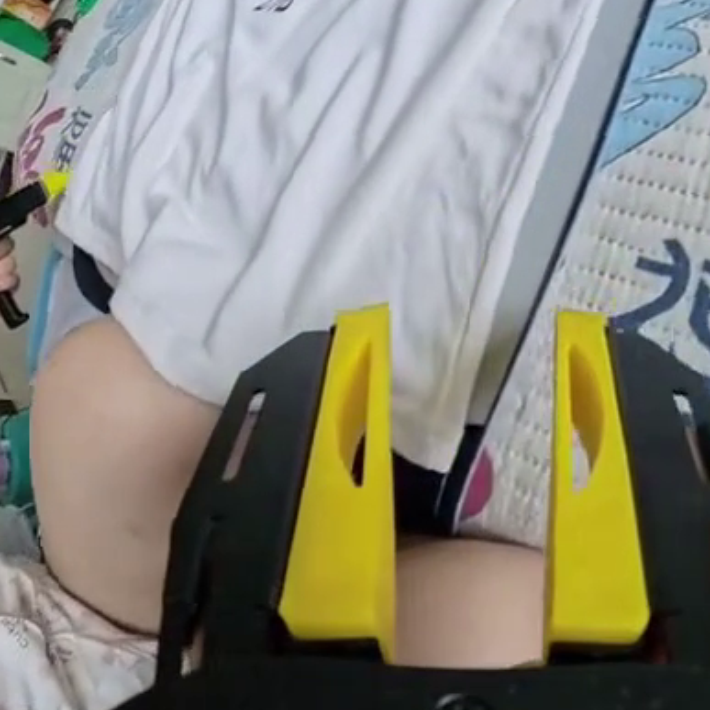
Which has more distance from the camera: the point at (417, 406) or the point at (694, 255)? -> The more distant is the point at (417, 406).
Looking at this photo, what's the depth of the point at (246, 294)? -> It's about 404 mm away.
How much is the distance from the point at (665, 169) to the point at (694, 255)? -> Somewhere around 54 mm.
Is the separation between the point at (241, 303) and the camera under 200 mm? Reply YES or NO. -> NO
Looking at this photo, would you say the point at (307, 11) is nearer to the camera than the point at (665, 169)? Reply YES or NO. -> NO
How distant is the point at (241, 303) from the point at (246, 294)? -> 8 mm
The point at (507, 457) is how far from the camera? -> 274 mm, roughly.
